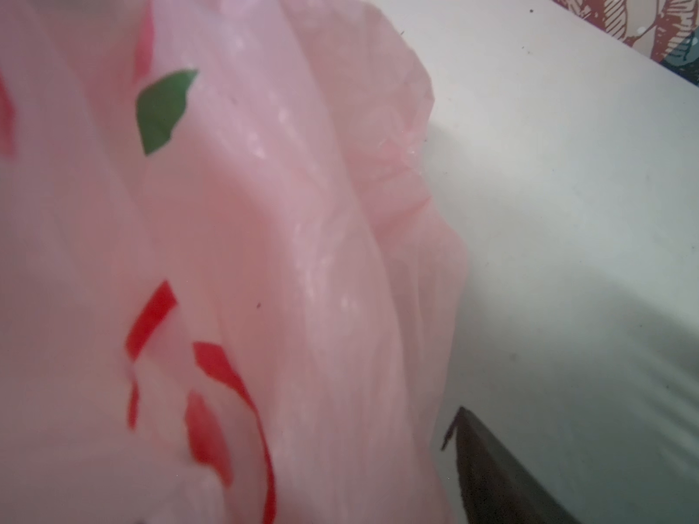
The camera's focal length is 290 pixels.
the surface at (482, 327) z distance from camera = 174 millimeters
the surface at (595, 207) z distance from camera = 213 millimeters
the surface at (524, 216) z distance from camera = 202 millimeters
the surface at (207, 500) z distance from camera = 68 millimeters
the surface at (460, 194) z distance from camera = 199 millimeters
